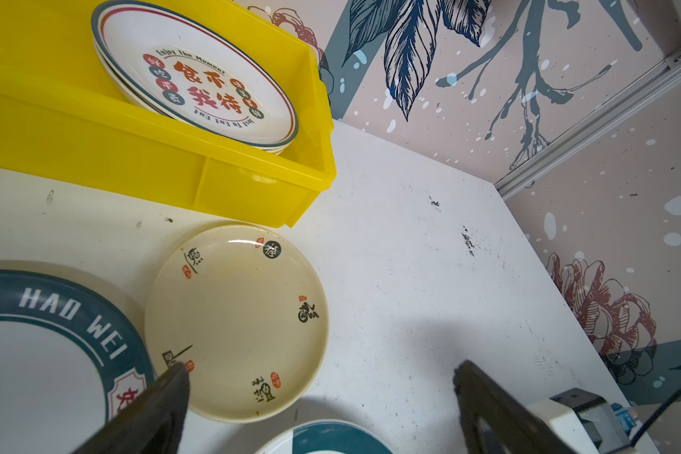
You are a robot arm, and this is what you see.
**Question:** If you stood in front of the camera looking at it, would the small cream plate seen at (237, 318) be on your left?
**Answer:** No

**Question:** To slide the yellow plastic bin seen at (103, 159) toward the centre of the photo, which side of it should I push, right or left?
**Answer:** Left

